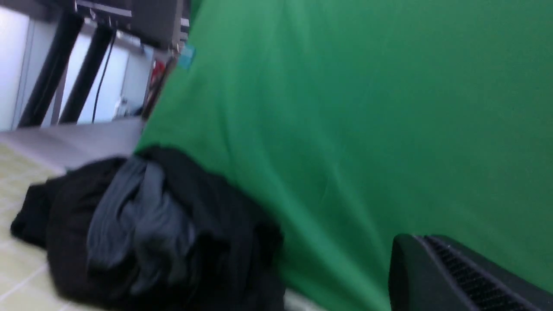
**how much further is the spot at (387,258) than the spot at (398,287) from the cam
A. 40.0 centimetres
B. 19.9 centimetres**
A.

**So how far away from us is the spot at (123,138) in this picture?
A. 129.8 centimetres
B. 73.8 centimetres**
B.

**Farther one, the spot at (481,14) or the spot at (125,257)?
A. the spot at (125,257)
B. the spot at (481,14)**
B.

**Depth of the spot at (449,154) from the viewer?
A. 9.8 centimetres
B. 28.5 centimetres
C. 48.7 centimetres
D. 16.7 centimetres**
C.

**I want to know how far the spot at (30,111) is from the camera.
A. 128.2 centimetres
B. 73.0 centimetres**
B.

